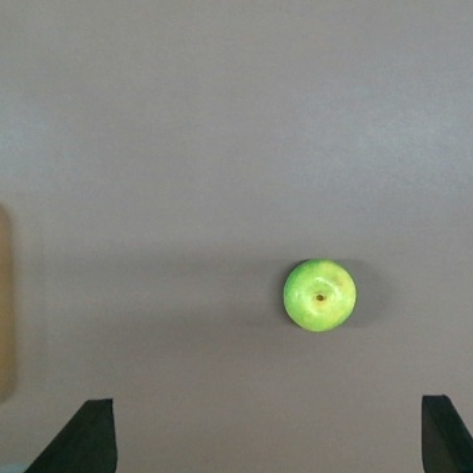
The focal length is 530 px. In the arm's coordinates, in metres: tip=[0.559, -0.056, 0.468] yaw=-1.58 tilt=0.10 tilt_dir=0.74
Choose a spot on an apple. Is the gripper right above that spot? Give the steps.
Apple: pixel (319, 293)
Where the gripper would land: (318, 250)
Error right in the picture: about 0.002 m
Error up in the picture: about -0.041 m
Picture right, in the arm's axes = (cos(yaw), sin(yaw)) = (cos(-1.58), sin(-1.58)) = (-0.009, -1.000)
Picture up, in the arm's axes = (-sin(yaw), cos(yaw)) = (1.000, -0.009)
Move = error right * picture right + error up * picture up = 0.002 * (-0.009, -1.000) + (-0.041) * (1.000, -0.009) = (-0.041, -0.002) m
Target = tip + move = (0.559, -0.056) + (-0.041, -0.002) = (0.518, -0.058) m
Length of the move = sqrt((-0.041)^2 + (-0.002)^2) = 0.041 m
Lined up (within 0.02 m)? 0.041 >= 0.02, so no
